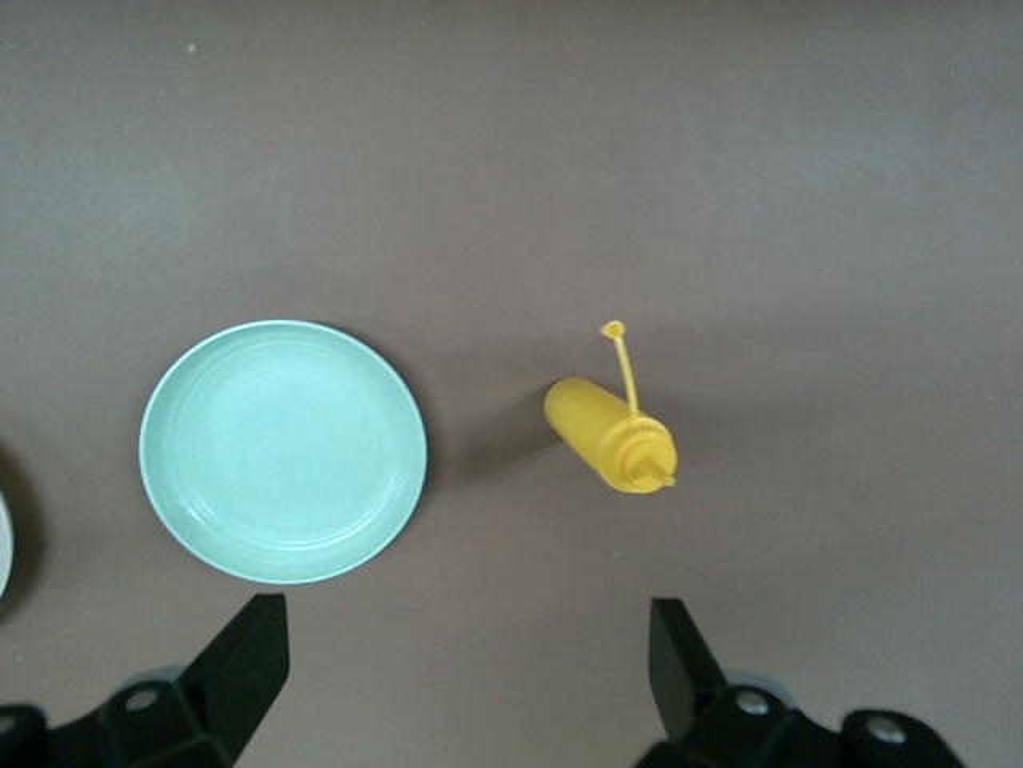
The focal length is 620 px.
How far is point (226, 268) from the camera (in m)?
0.44
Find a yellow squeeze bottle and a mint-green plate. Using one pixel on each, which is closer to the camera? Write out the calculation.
Yellow squeeze bottle: at (630, 448), depth ≈ 35.6 cm
Mint-green plate: at (282, 440), depth ≈ 46.7 cm
Depths: 35.6 < 46.7
Answer: yellow squeeze bottle
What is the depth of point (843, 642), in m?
0.60
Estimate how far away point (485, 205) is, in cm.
46.3
